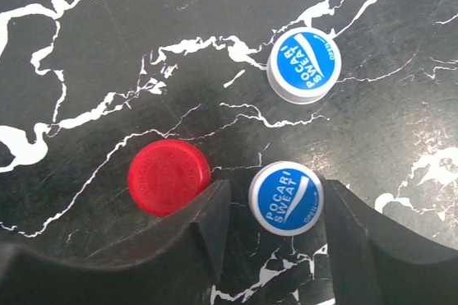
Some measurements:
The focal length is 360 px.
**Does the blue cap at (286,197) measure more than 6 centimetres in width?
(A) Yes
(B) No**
B

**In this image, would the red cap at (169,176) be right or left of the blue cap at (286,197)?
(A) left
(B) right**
A

